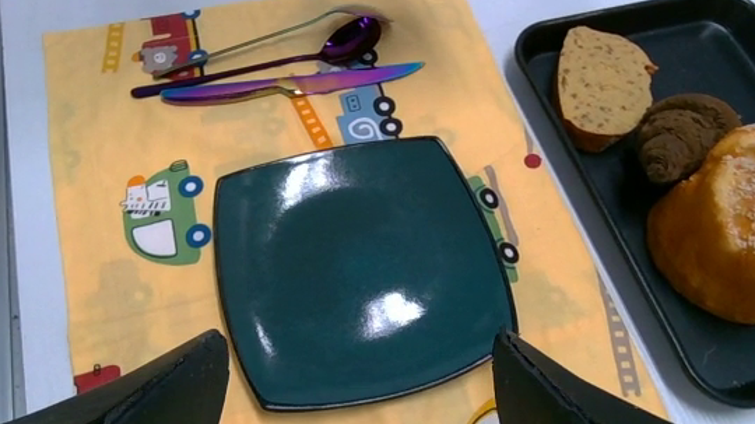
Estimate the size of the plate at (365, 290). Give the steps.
Real size ≈ 18.4 cm
Edge pixels: (221, 303), (493, 244)
Apparent size = √((493 - 221)² + (303 - 244)²) = 278 px
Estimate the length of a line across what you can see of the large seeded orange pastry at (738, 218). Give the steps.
Real size ≈ 13.0 cm
Edge pixels: (738, 128), (738, 322)
Apparent size = 322 - 128 = 194 px
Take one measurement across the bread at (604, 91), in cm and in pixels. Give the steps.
Real size ≈ 7.8 cm
Edge pixels: (556, 85), (652, 98)
Apparent size = √((652 - 556)² + (98 - 85)²) = 97 px
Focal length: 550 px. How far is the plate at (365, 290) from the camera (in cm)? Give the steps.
Distance from the camera = focal length · real size / apparent size = 550 · 18.4 / 278 = 36.4 cm
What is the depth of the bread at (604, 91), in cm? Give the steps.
Distance from the camera = focal length · real size / apparent size = 550 · 7.8 / 97 = 44.2 cm
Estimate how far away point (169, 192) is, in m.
0.401
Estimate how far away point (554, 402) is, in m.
0.097
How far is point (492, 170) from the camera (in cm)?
42.5
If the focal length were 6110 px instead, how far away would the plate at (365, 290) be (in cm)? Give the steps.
Distance from the camera = focal length · real size / apparent size = 6110 · 18.4 / 278 = 404.4 cm
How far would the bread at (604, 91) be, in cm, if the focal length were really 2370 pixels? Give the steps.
Distance from the camera = focal length · real size / apparent size = 2370 · 7.8 / 97 = 190.6 cm
